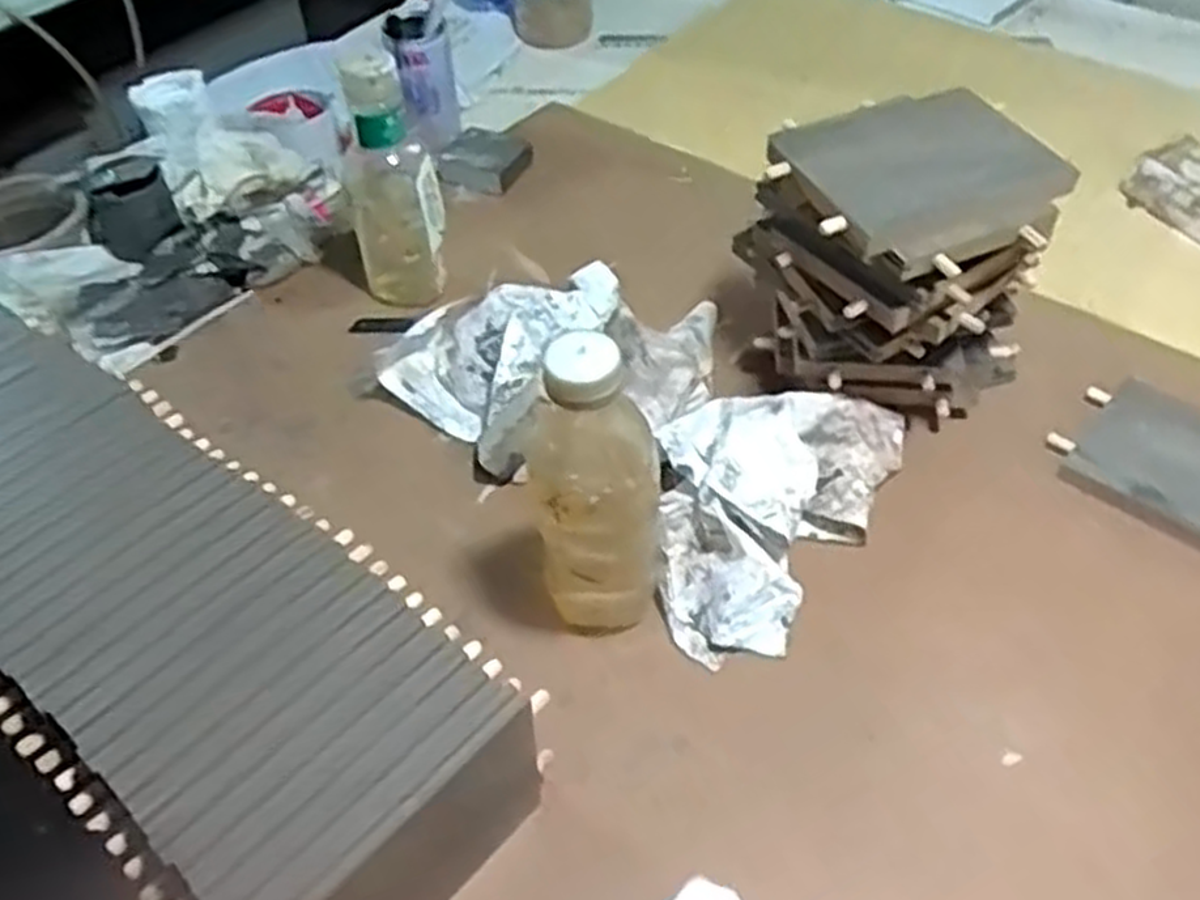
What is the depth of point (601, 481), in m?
0.547
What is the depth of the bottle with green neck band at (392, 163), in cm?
77.6
